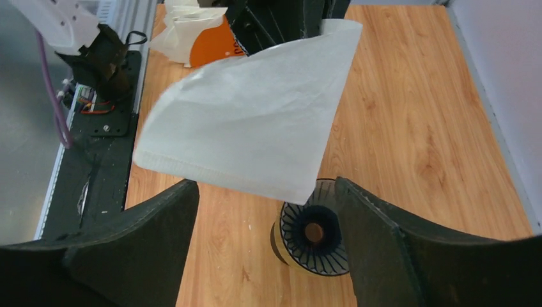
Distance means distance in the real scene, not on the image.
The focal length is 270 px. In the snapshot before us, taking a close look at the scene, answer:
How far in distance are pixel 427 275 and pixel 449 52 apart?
726mm

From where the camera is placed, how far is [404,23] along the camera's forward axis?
0.65 meters

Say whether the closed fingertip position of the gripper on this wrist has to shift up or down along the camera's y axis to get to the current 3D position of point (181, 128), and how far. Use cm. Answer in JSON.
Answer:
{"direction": "up", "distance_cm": 2.8}

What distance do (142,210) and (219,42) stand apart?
0.50 m

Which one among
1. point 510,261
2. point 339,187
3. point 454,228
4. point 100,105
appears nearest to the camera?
point 510,261

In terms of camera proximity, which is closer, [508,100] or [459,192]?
[459,192]

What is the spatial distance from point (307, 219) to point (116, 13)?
2.082ft

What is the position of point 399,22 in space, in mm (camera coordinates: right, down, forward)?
(317, -311, 655)

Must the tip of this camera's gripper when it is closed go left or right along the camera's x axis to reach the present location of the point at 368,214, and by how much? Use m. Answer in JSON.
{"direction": "right", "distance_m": 0.042}

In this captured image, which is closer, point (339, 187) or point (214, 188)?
point (339, 187)

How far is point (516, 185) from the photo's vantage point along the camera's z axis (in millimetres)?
508

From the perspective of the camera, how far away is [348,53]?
0.456 ft

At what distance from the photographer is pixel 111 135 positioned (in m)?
0.50

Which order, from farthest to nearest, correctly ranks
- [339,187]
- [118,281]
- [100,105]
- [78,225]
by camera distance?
1. [100,105]
2. [78,225]
3. [339,187]
4. [118,281]

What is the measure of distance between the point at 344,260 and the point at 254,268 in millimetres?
203

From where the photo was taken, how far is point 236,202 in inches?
18.69

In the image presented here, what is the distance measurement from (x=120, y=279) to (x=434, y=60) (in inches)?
28.50

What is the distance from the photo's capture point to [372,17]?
65.7 cm

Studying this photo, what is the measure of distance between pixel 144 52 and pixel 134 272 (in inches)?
24.07

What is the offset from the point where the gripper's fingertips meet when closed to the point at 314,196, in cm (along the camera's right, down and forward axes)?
(5.8, 3.1, 15.7)

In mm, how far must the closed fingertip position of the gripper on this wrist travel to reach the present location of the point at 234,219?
332

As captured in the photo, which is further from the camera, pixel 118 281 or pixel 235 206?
pixel 235 206

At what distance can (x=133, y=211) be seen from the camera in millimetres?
96

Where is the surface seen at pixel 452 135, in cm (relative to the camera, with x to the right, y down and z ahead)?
(36.7, -3.3, 54.3)

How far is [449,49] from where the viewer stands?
628mm

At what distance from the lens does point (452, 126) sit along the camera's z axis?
0.55 metres

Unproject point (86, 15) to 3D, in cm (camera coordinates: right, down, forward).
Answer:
(-26.1, -19.7, 39.0)
